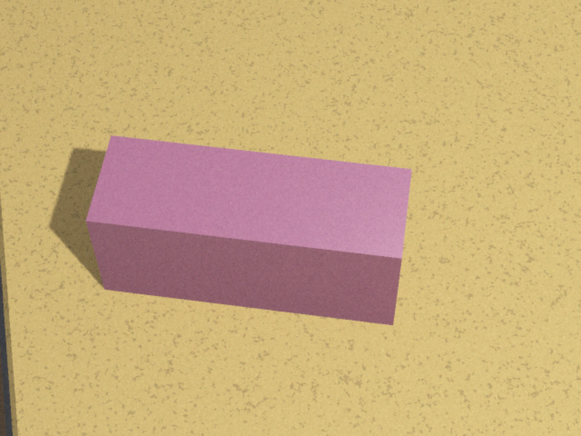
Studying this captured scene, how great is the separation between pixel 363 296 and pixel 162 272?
0.214ft

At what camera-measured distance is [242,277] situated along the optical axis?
0.373 metres

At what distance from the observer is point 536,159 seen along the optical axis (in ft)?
1.383

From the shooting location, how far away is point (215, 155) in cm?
37.2

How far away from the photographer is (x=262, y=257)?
36.1 centimetres

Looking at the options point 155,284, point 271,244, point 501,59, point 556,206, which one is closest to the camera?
point 271,244

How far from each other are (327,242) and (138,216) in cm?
5.9

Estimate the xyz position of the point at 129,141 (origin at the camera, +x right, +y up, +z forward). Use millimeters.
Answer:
(-52, 25, 375)

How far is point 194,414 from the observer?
14.44 inches

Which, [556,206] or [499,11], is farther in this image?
[499,11]

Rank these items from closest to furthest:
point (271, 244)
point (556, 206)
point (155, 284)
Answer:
point (271, 244), point (155, 284), point (556, 206)

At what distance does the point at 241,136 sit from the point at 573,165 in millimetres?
120

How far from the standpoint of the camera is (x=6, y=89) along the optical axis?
1.451 ft

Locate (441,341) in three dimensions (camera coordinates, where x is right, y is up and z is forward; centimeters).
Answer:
(4.9, -4.0, 38.0)

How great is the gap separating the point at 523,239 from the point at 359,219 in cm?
7.4

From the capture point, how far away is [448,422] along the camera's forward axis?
0.364 m

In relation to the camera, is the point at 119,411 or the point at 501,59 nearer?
the point at 119,411

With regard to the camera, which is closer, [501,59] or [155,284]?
[155,284]

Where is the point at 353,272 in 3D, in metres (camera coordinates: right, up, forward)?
(0.019, -0.017, 0.360)

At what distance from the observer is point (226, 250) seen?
360mm

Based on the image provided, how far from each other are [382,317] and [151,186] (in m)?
0.086

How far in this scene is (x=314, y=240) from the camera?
0.354 m
